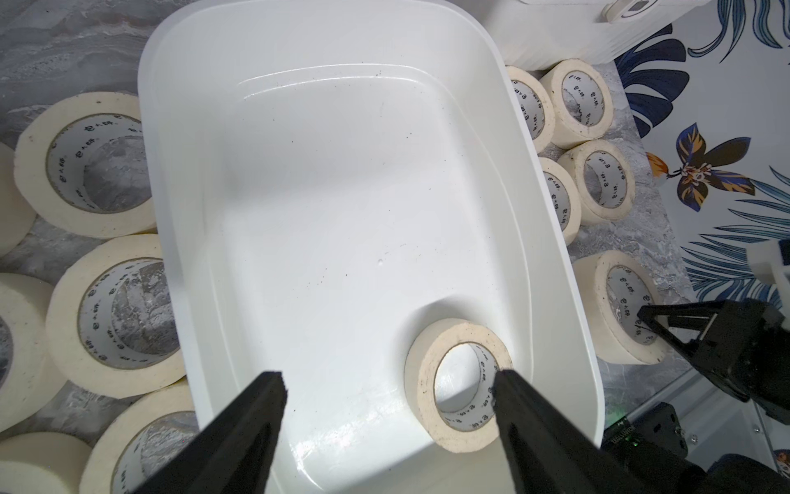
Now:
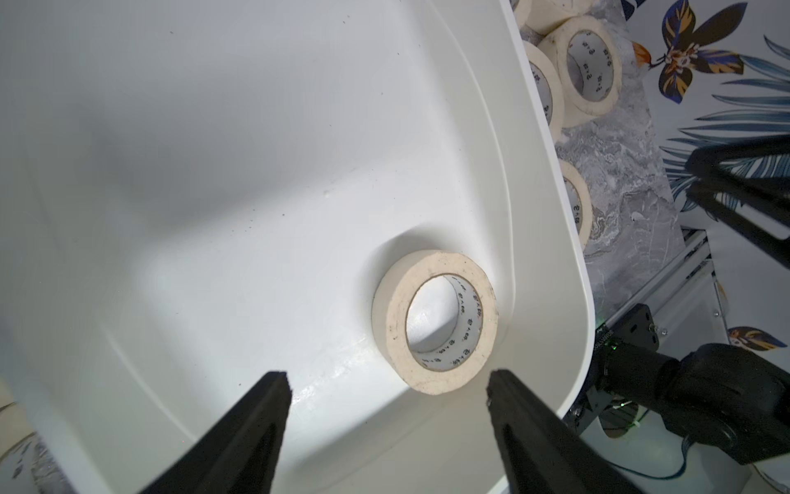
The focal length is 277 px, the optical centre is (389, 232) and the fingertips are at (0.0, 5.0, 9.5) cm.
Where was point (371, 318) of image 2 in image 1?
[404, 372]
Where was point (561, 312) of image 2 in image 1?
[574, 393]
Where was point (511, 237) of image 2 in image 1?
[530, 317]
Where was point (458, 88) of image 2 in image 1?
[490, 189]
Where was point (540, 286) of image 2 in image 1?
[555, 366]
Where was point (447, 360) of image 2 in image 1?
[467, 423]
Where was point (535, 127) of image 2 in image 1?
[548, 220]
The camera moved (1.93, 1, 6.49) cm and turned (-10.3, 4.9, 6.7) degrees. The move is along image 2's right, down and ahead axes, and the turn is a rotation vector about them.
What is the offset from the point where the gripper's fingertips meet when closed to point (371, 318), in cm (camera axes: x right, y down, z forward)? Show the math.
Match in image 1: (404, 372)
Lens distortion: small
Corrected for the turn = (404, 372) rotated by (10.3, -4.9, -6.7) degrees = (392, 313)
Disparity in x = 392 − 371 = 21 px
Pixels from centre = 392 − 389 = 3 px
Depth = (focal length × move right − pixels from centre × move ahead) / disparity = (277 × 1.93 − 3 × 6.49) / 21 = (534.61 − 19.47) / 21 = 515.14 / 21 = 24.5 cm
Right of the camera ≈ -1.6 cm
Down from the camera ≈ 7.1 cm
From the fingertips = (right, down, depth) − fingertips = (-1.6, 7.1, 24.5) − (0.0, 5.0, 9.5) = (-1.6, 2.1, 15.0) cm
Between the fingers? no
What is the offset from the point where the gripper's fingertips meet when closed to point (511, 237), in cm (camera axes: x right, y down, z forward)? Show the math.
Match in image 1: (530, 317)
Lens distortion: small, but non-square pixels can throw off triangulation
Depth by eye ≈ 27.8 cm
Right of the camera = (x − centre x) × depth / focal length = (511 − 389) × 27.8 / 277 = 12.2 cm
Down from the camera = (y − centre y) × depth / focal length = (237 − 232) × 27.8 / 277 = 0.5 cm
From the fingertips = (right, down, depth) − fingertips = (12.2, 0.5, 27.8) − (0.0, 5.0, 9.5) = (12.2, -4.5, 18.3) cm
Between the fingers? no
